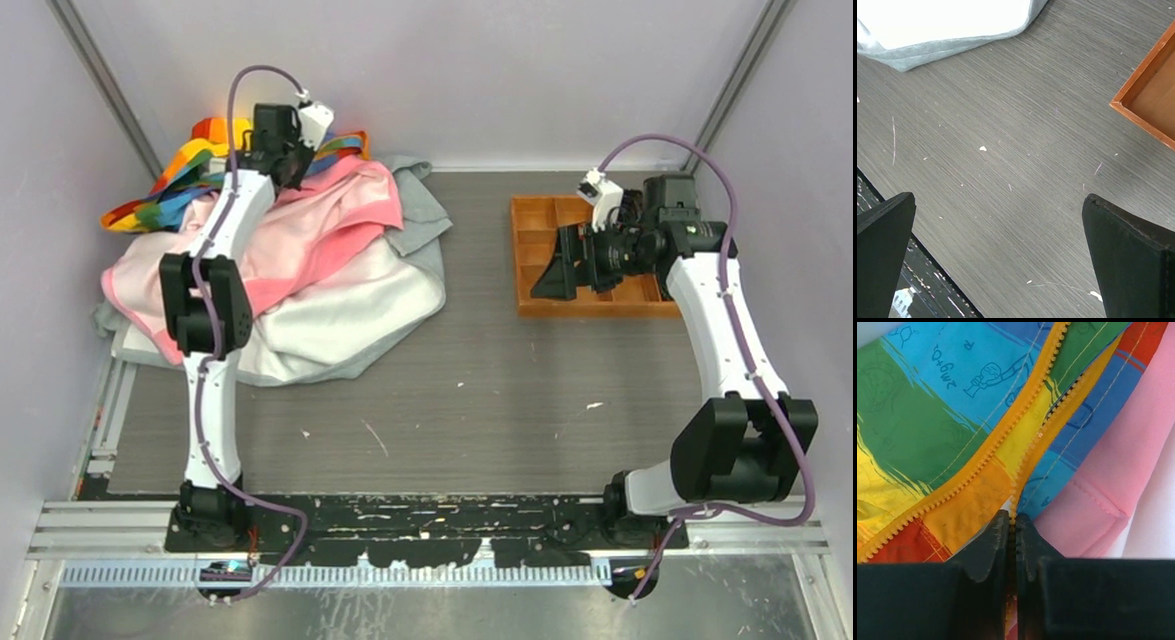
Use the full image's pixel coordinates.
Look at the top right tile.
(1) What is the current distance between the fingertips and the wooden tray @ <1150, 127> (inches)? Round it.
Solution: Approximately 7 inches.
